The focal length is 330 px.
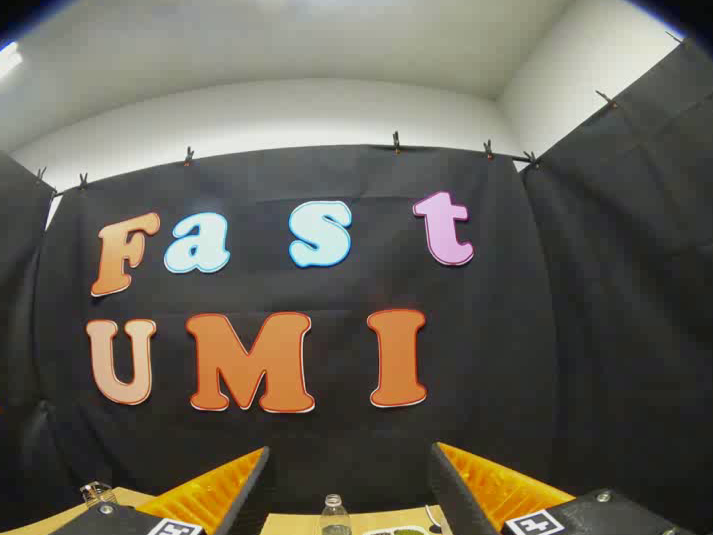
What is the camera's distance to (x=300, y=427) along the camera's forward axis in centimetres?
74.4

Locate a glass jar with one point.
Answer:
(96, 492)

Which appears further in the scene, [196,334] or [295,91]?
[295,91]

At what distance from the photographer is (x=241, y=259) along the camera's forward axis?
0.882 m

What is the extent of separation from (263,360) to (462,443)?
0.628 m

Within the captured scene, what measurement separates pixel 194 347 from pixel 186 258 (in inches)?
11.86

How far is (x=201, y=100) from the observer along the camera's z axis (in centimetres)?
165.3

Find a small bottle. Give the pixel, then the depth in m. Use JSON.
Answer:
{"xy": [336, 527], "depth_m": 0.398}

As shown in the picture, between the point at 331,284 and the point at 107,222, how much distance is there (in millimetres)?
828

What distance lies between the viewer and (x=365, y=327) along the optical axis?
844mm

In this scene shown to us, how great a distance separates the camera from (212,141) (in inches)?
59.67

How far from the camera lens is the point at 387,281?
890 millimetres

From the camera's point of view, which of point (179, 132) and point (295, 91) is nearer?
point (179, 132)

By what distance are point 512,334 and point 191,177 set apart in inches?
46.70

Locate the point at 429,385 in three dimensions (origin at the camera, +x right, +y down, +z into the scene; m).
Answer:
(0.203, 0.359, 0.801)

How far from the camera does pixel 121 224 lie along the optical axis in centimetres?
84.7

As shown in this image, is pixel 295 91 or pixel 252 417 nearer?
pixel 252 417

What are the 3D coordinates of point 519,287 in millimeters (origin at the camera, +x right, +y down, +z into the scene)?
(513, 56, 914)

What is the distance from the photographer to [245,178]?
0.978 meters
